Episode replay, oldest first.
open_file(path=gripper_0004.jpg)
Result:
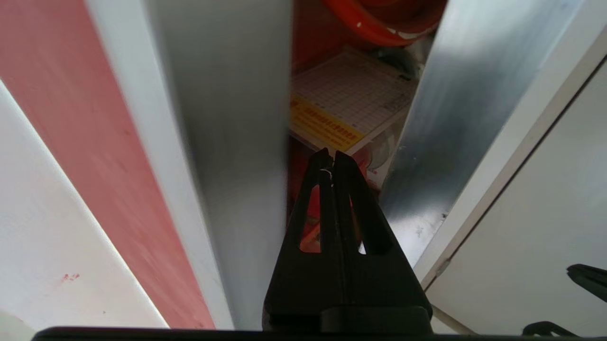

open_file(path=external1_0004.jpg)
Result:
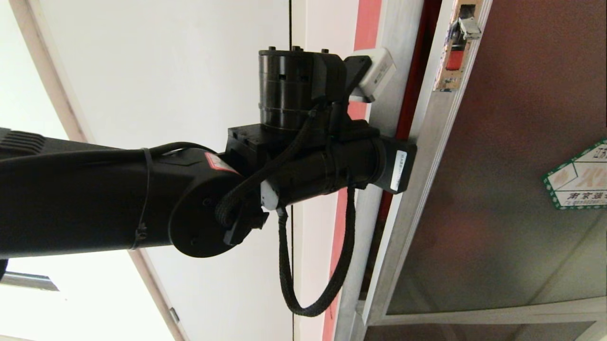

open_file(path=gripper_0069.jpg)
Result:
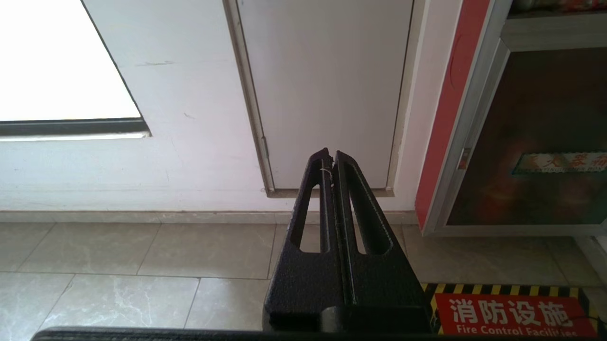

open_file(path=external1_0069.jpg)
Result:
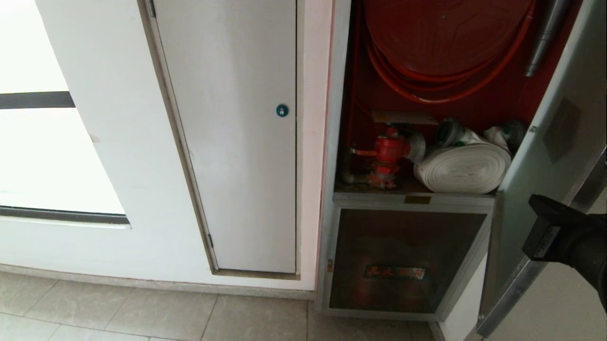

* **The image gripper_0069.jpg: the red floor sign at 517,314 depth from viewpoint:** 44.5 inches.
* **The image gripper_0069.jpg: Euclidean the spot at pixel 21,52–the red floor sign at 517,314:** 80.1 inches.
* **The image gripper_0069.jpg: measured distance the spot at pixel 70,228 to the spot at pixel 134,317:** 27.2 inches.
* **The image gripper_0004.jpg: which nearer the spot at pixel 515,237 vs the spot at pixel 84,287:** The spot at pixel 84,287.
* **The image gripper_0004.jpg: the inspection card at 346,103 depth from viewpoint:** 13.9 inches.
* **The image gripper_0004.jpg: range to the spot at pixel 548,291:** 33.2 inches.
